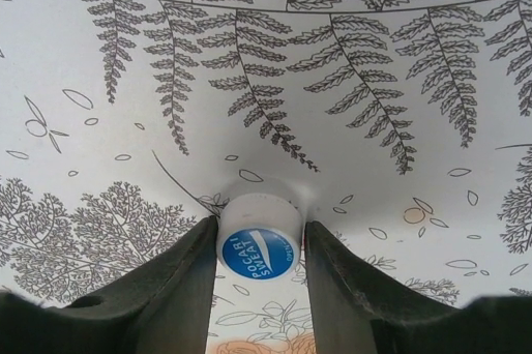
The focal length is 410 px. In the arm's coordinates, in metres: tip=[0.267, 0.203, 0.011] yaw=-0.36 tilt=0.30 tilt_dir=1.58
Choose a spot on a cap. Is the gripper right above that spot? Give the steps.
Cap: at (259, 237)
Going straight down, the gripper lands at: (259, 227)
Offset right in the picture ~ 0.002 m
Offset up in the picture ~ 0.009 m, ignoring height (the point only appears below the landing spot because of the viewpoint)
Picture right, in the arm's axes = (cos(yaw), sin(yaw)) = (cos(-0.36), sin(-0.36)) = (0.936, -0.352)
Picture up, in the arm's axes = (-sin(yaw), cos(yaw)) = (0.352, 0.936)
Move = offset right * picture right + offset up * picture up = 0.002 * (0.936, -0.352) + 0.009 * (0.352, 0.936) = (0.005, 0.008) m
Goal = tip + move = (0.267, 0.203) + (0.005, 0.008) = (0.272, 0.211) m
Distance to move = sqrt(0.005**2 + 0.008**2) = 0.009 m
Lined up (within 0.02 m)? 0.009 < 0.02, so yes
